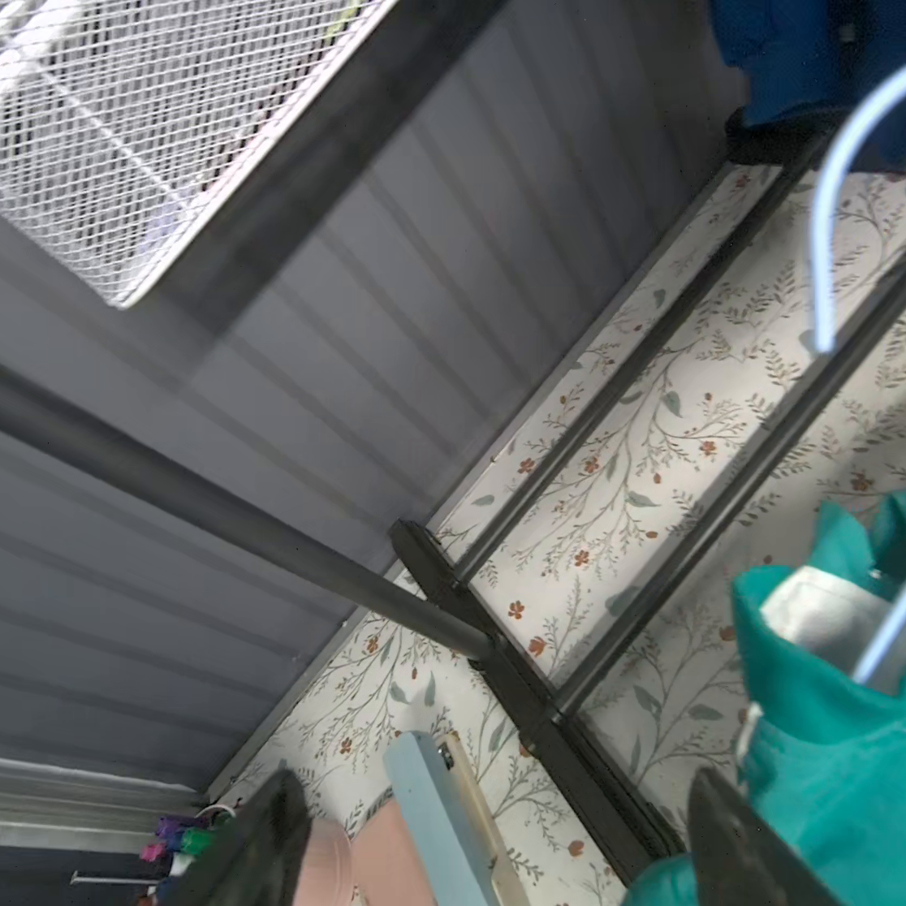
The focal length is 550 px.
**Question:** From the tips of the fingers, how far forward along the approach axis is the white basket at (102,113) (cm)? Reply in plain English.
**Answer:** 25.1 cm in the pointing direction.

**Question:** Aligning with the white basket at (102,113). Lateral correction? Vertical correction (cm)? Reply in plain English.
**Answer:** Adjust 18.8 cm left and 12.0 cm up.

